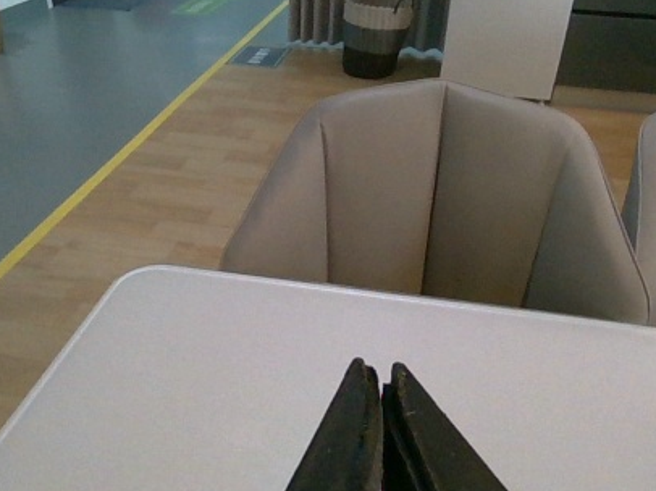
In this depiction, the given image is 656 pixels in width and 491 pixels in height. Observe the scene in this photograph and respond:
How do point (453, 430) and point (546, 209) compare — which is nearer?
point (453, 430)

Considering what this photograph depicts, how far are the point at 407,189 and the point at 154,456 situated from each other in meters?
0.43

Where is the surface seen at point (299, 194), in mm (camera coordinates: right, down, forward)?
(-34, -60, 765)

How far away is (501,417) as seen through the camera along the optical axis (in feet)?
1.88

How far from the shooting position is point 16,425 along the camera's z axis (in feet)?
1.79

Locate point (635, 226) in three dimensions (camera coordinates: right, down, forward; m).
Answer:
(0.350, -0.021, 0.736)

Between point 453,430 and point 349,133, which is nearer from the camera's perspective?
point 453,430

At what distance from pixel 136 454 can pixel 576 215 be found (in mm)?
523

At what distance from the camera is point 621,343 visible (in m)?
0.66

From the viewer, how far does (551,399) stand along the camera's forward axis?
0.59 metres

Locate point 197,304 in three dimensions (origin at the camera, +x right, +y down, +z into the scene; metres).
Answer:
(-0.142, 0.064, 0.701)

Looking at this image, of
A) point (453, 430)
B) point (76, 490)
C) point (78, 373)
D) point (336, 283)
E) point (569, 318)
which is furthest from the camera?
point (336, 283)

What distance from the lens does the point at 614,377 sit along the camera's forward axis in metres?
0.62

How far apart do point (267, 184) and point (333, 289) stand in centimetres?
15.1

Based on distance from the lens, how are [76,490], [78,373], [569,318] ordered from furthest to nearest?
1. [569,318]
2. [78,373]
3. [76,490]

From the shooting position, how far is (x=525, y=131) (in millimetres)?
750

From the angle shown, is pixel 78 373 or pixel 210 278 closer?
pixel 78 373

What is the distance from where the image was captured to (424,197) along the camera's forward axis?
31.17 inches

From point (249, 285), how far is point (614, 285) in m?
0.40

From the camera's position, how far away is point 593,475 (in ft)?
1.71

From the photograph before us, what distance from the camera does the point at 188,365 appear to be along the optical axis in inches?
24.31

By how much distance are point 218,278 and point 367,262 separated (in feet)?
0.62

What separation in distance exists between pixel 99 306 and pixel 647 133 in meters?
0.68
